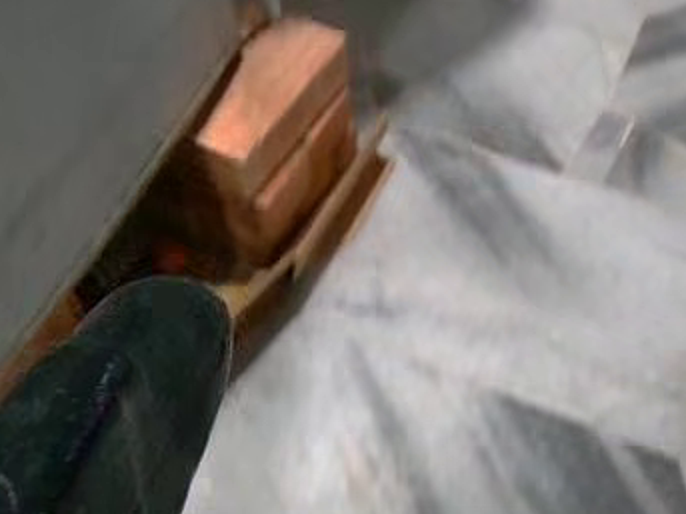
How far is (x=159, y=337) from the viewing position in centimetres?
8.7

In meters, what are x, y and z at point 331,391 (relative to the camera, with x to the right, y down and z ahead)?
(-0.011, 0.138, 0.837)

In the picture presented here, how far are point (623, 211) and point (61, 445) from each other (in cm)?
95.3

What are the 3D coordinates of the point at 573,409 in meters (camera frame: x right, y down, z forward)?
(0.237, 0.156, 0.814)

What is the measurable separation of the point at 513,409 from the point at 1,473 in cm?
79.4

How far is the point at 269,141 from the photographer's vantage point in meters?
0.792

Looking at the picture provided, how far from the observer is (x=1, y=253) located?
0.575 m

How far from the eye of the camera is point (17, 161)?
56.3cm

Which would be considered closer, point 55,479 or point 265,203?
point 55,479

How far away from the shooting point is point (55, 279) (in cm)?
63.8

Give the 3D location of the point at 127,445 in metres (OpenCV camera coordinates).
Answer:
(-0.019, 0.017, 0.073)

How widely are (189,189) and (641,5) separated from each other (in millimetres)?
730

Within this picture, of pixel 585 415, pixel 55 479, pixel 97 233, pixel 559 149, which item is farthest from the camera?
pixel 559 149

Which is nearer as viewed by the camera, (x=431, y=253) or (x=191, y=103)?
(x=191, y=103)

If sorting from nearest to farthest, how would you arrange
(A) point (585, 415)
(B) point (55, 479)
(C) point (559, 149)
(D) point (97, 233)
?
(B) point (55, 479)
(D) point (97, 233)
(A) point (585, 415)
(C) point (559, 149)

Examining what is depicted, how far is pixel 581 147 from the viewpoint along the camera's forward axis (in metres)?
1.005

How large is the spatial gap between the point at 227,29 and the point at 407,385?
1.295 feet

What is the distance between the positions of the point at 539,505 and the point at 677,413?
0.179m

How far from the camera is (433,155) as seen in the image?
3.299ft

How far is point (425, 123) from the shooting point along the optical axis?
103.6cm

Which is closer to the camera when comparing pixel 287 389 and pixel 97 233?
pixel 97 233

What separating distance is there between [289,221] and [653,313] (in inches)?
16.17

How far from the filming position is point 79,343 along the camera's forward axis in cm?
7.9
